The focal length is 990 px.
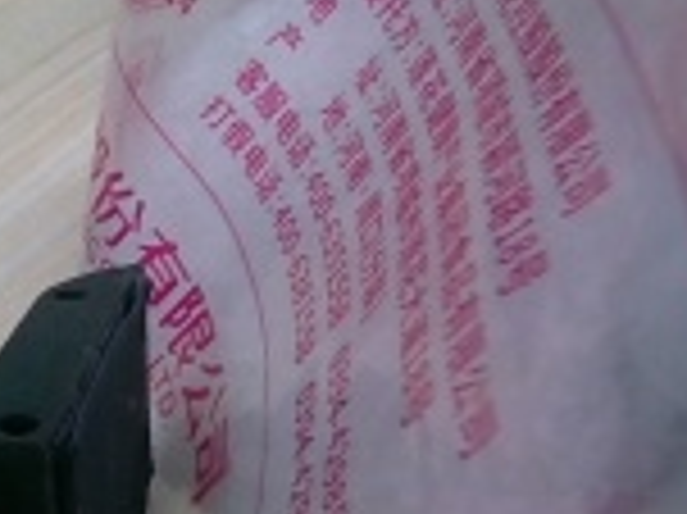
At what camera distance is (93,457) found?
0.079m

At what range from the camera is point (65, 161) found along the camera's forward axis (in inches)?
7.55

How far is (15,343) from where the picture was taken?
0.287ft

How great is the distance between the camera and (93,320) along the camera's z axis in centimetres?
9.0

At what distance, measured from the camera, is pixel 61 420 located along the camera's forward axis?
7.5 cm
